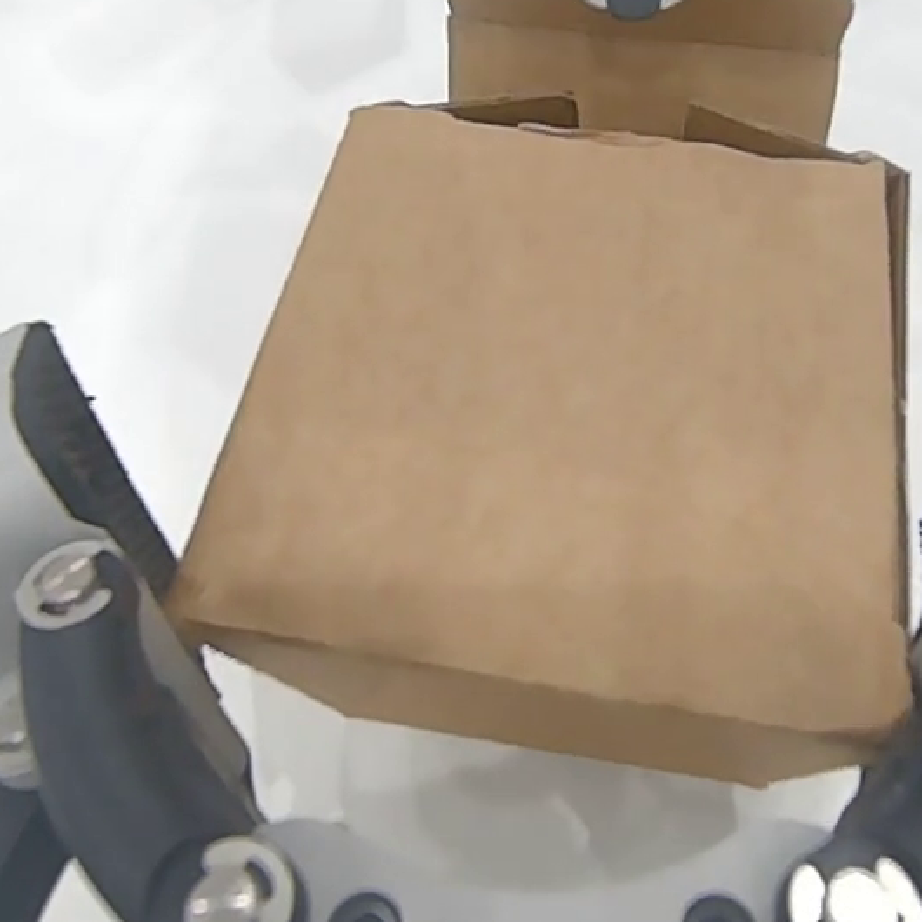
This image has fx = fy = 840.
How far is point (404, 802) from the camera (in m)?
0.15
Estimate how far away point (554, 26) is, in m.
0.15
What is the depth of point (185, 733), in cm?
7.5
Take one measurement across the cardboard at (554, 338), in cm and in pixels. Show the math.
Actual size ~ 8.0 cm
Opposite edges: (284, 292), (901, 399)
Size in the image = sqrt((901 - 284)**2 + (399 - 292)**2) = 626 px
